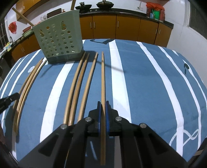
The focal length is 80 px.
Guess how far the green holder at <59, 38> is from the lens.
=> 0.159 m
Guess how far the striped cloth at <142, 90> is from the lens.
=> 0.150 m
Guess how far the spot at <170, 93> is from the lens.
=> 0.140 m
